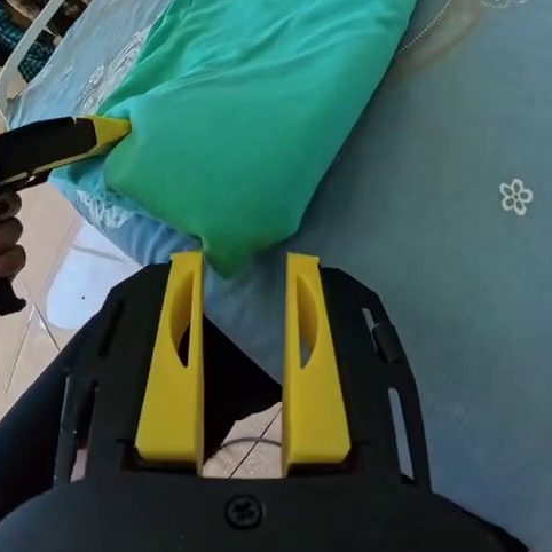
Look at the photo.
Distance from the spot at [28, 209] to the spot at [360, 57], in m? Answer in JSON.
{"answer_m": 2.005}
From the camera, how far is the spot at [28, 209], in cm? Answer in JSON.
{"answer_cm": 149.3}
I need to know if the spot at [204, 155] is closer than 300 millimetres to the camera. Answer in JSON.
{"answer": true}
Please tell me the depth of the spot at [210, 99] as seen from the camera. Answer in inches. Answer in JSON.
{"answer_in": 7.3}
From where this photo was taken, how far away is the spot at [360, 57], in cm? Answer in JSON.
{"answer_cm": 18.4}
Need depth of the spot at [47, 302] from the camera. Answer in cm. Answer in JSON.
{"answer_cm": 118.7}
